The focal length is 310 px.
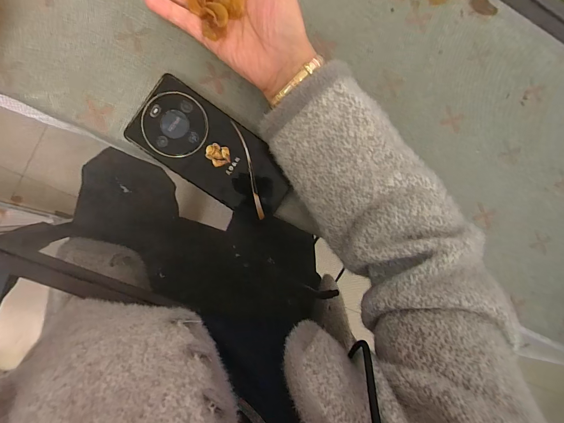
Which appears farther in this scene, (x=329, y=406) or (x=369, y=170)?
(x=369, y=170)

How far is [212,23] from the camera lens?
0.270 meters

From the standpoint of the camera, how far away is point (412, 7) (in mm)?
349

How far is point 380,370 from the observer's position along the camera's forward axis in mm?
243

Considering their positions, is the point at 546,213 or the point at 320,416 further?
the point at 546,213

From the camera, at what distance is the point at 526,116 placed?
36.6 centimetres

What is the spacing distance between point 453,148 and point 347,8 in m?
0.200

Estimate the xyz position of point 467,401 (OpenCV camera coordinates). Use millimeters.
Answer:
(113, 116, 189)

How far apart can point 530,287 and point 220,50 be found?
17.89 inches

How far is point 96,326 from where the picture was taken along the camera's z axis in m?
0.251

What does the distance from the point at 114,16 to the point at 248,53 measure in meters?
0.141

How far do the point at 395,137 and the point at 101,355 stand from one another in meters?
0.307

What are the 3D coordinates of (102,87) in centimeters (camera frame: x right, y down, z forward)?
(-17.3, -11.9, 29.8)

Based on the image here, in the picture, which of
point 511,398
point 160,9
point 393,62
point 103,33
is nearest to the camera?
point 511,398

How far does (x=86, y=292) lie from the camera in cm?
31.2

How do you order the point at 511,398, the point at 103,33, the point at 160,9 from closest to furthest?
the point at 511,398 → the point at 160,9 → the point at 103,33

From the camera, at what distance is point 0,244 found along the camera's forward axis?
30.0 cm

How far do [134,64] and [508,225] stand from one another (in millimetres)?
459

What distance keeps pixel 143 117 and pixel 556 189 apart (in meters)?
0.487

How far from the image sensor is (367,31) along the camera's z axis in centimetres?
34.4

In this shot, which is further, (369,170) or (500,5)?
(500,5)

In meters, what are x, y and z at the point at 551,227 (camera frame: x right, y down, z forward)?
(0.330, 0.020, 0.380)

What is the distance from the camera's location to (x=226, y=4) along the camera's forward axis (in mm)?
270
